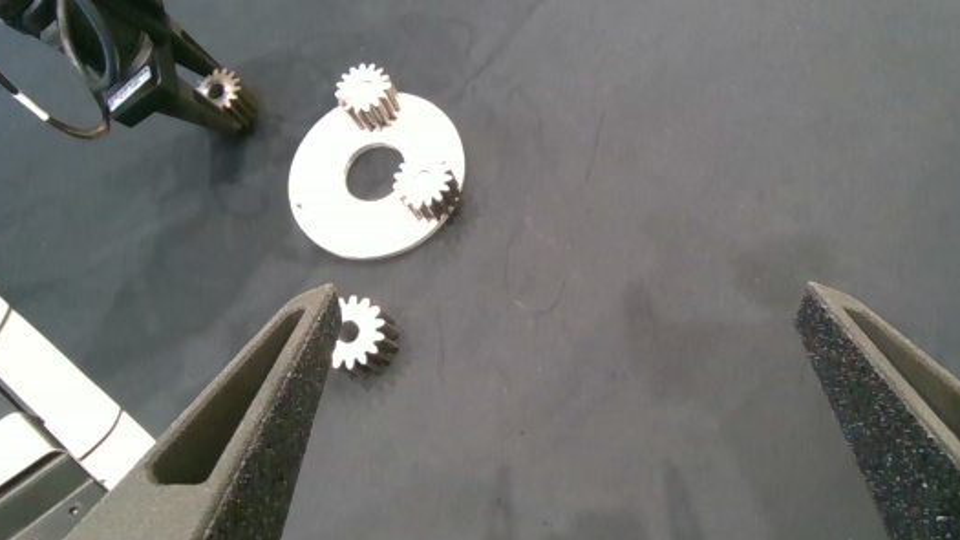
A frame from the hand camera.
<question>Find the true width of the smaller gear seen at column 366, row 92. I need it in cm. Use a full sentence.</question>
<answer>The physical width of the smaller gear seen at column 366, row 92 comes out to 4.8 cm.</answer>
